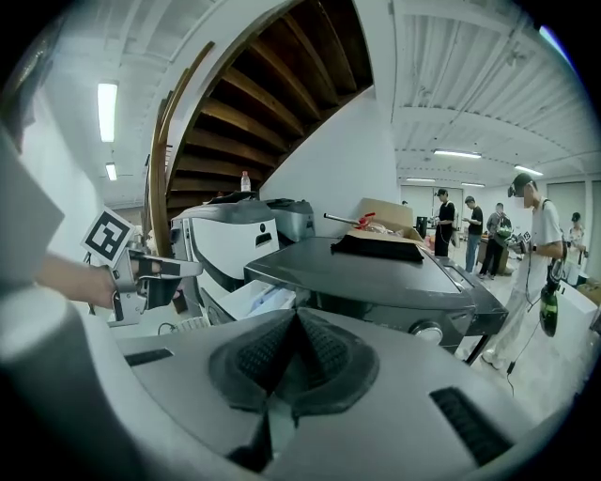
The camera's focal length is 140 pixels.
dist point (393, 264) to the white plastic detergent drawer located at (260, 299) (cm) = 40.1
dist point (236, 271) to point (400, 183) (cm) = 628.9
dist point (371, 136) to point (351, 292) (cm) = 180.3
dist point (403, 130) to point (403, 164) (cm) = 206.8
